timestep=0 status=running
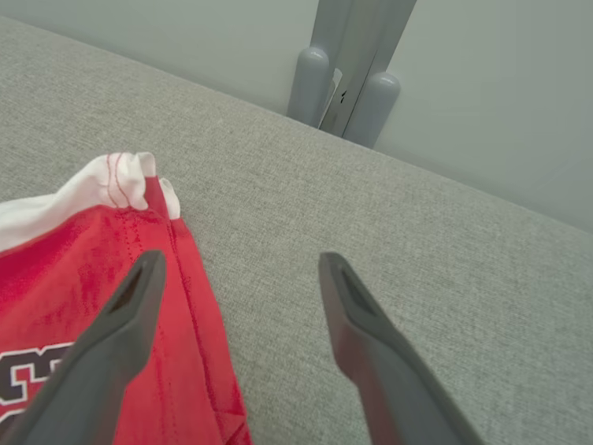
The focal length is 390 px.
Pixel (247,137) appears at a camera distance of 223 millimetres.
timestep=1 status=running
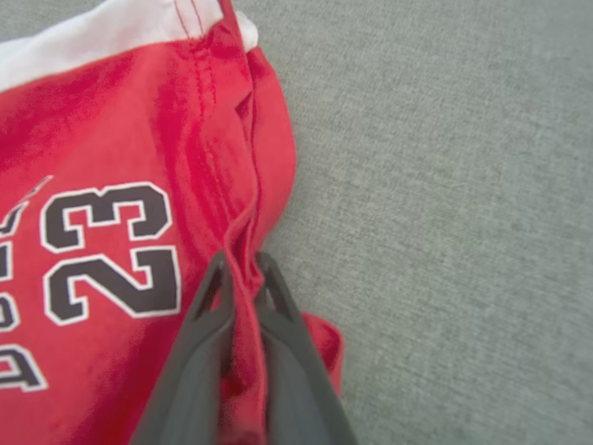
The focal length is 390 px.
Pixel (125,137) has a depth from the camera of 103 millimetres.
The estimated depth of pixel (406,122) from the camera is 139 millimetres.
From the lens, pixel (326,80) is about 145 millimetres away.
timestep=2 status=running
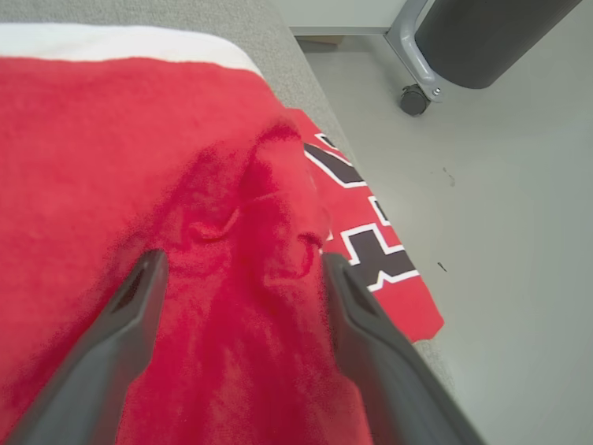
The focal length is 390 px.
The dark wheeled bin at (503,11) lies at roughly 866 millimetres from the camera.
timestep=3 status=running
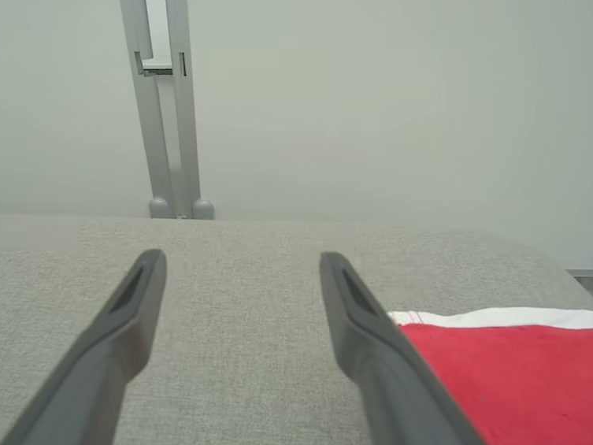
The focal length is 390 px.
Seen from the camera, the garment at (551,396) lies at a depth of 201 millimetres.
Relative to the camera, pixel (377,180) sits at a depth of 741 millimetres.
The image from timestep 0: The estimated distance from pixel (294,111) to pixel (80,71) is 359 millimetres.
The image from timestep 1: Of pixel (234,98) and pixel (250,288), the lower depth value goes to pixel (250,288).
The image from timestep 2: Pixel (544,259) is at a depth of 792 millimetres.
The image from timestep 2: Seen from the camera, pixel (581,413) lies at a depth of 644 millimetres.
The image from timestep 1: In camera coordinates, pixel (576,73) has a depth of 154 millimetres.
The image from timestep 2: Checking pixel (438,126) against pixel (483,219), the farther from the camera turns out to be pixel (438,126).
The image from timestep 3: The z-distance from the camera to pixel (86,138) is 657 millimetres.
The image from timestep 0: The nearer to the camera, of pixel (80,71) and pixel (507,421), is pixel (507,421).
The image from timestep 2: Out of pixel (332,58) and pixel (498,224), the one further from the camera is pixel (332,58).
